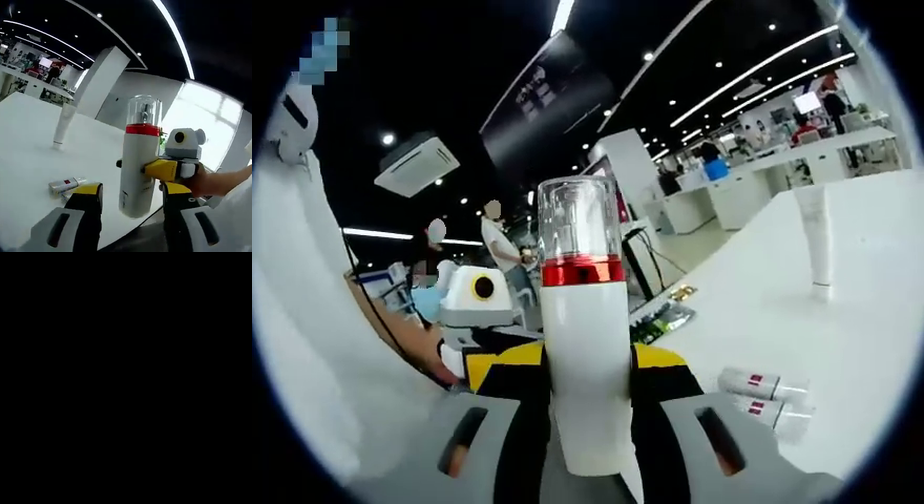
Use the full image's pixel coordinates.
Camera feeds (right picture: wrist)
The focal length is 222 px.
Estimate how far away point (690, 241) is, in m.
3.22
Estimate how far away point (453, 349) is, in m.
0.14
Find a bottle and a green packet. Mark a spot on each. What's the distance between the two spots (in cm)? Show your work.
Bottle: pixel (582, 306), depth ~ 8.6 cm
Green packet: pixel (667, 317), depth ~ 44.6 cm
Gap across the image ~ 21.4 cm
Depth gap = 44.6 - 8.6 = 36.0 cm
Total distance = sqrt(gap across the image**2 + depth gap**2) = sqrt(21.4**2 + 36.0**2) = 41.9 cm
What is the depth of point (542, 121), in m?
0.65
